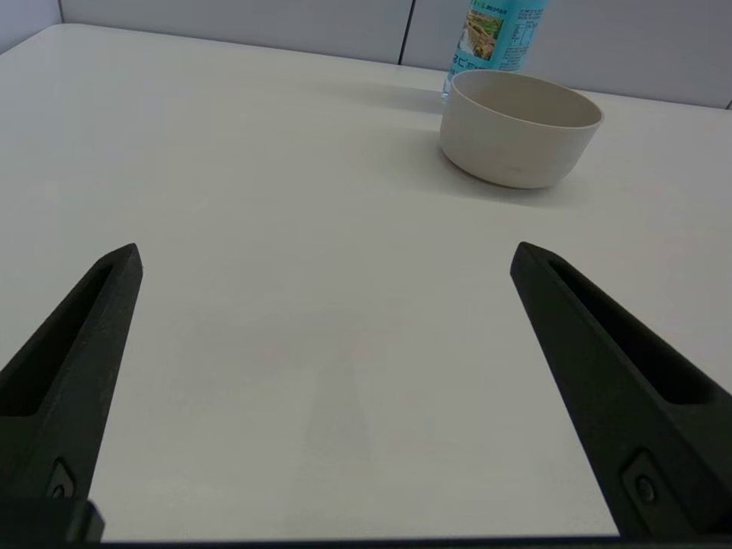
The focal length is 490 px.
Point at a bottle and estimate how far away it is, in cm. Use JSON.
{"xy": [493, 39], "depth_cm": 44.5}
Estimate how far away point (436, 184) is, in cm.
37.2
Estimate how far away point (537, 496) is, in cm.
19.0
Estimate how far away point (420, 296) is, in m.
0.272
